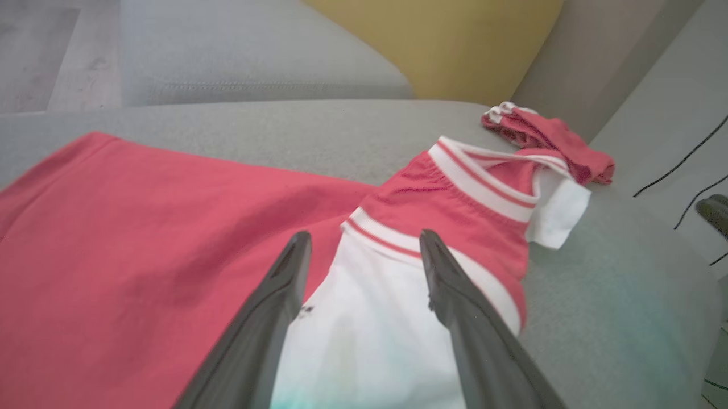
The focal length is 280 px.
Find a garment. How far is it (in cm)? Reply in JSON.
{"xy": [532, 131], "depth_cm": 35.8}
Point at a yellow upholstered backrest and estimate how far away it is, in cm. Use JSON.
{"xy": [461, 44], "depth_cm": 59.4}
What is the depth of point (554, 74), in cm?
69.1
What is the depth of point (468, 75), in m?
0.65
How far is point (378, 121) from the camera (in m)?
0.33
